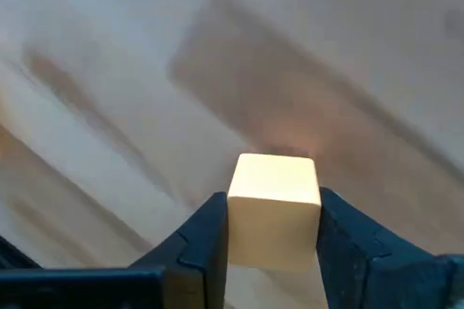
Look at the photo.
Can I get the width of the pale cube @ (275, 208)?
1.1 in
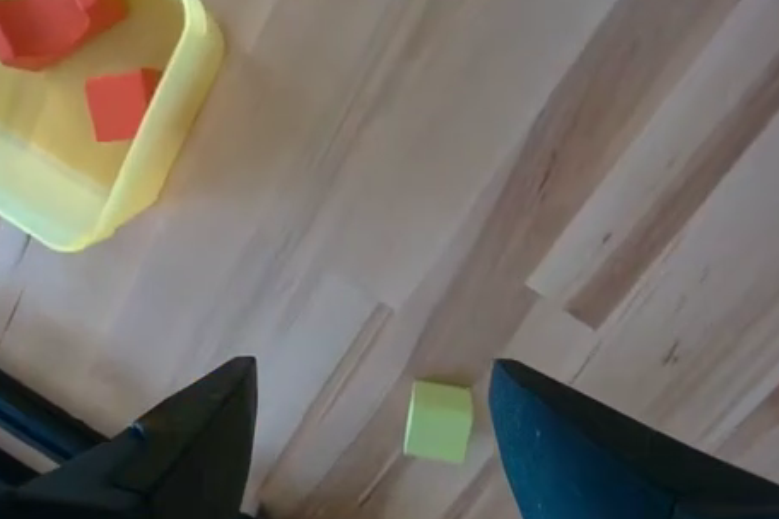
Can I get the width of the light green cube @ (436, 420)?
1.3 in
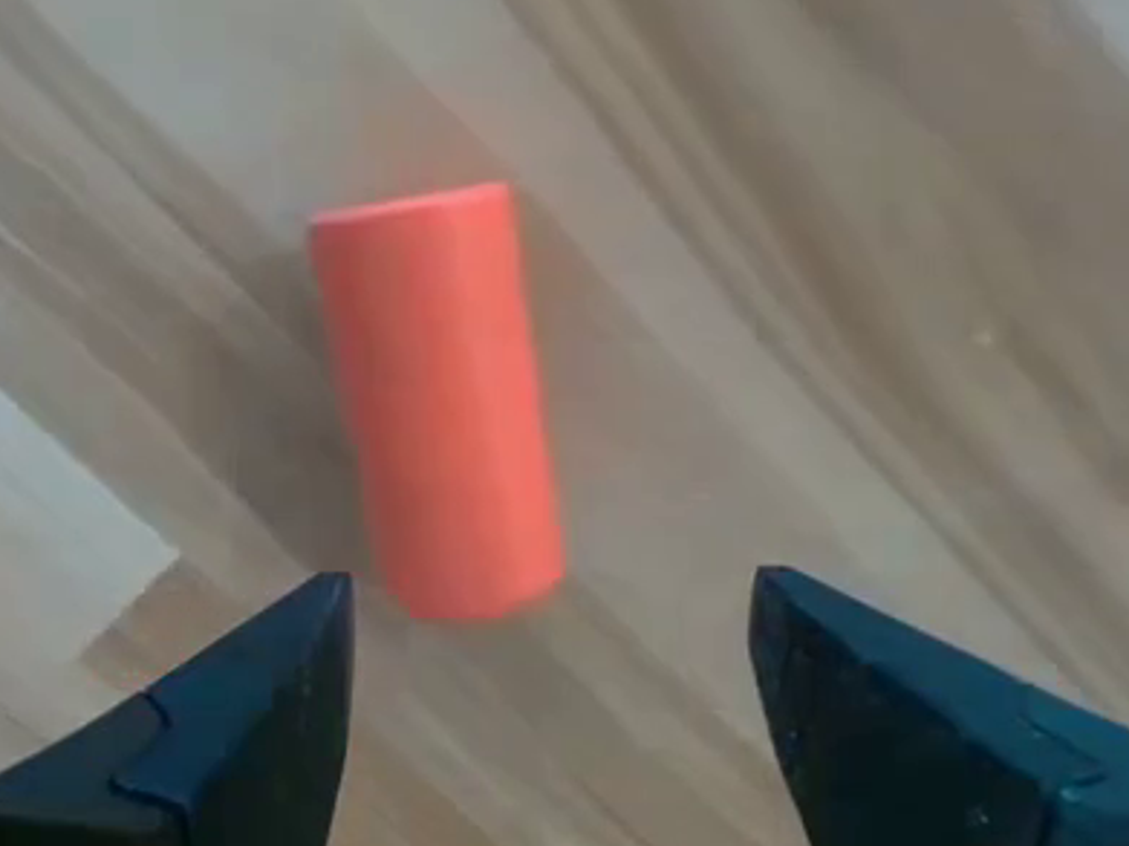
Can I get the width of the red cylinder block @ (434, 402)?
1.2 in
